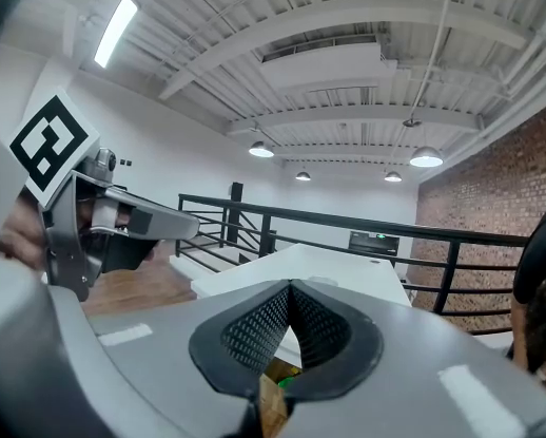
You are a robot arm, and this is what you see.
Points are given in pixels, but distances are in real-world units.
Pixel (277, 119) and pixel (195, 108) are 196 cm apart.
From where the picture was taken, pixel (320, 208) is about 591 cm away.
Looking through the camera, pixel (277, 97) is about 254 cm away.
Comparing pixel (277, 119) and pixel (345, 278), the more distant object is pixel (277, 119).
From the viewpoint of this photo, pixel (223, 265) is 244 cm away.
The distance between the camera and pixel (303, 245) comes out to 106 cm.
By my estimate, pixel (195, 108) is 302 cm from the camera.
